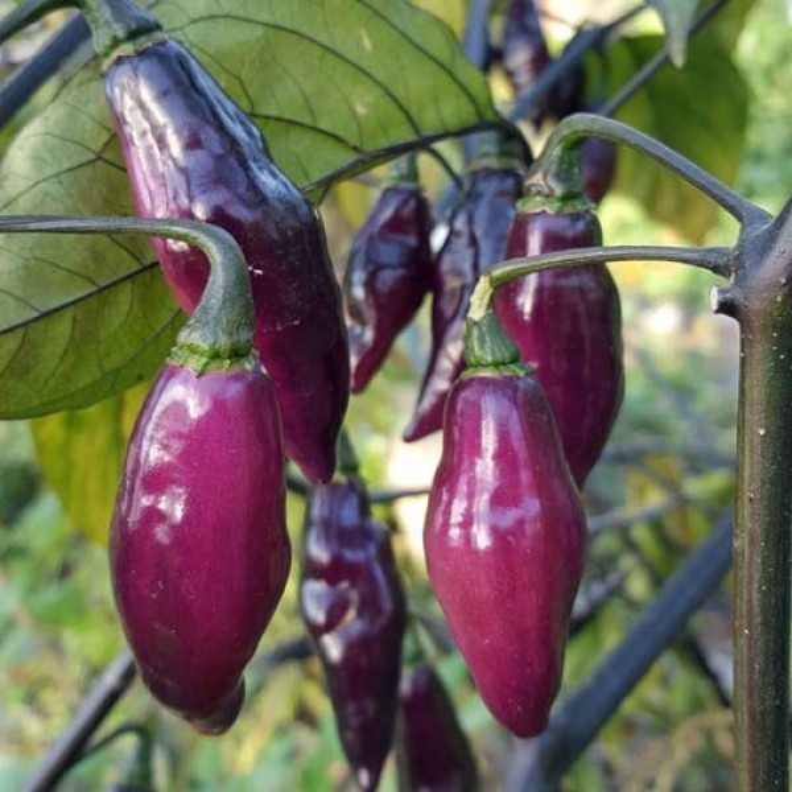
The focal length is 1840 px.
Operator: Which is the closer of the two, the ripening pepper at (205, 510) or the dark plant stem at (622, 667)?
Robot: The ripening pepper is the nearer one.
Operator: How wide does the ripening pepper at (205, 510) measure?
Robot: It measures about 17 mm.
Operator: Okay, and how long is the ripening pepper at (205, 510)?
Robot: Roughly 49 mm at its longest.
Operator: What's the dark purple pepper at (263, 222)'s width?
Robot: That'd be about 16 mm.
Operator: Looking at this picture, how long is the dark purple pepper at (263, 222)?
Robot: That's around 48 mm.
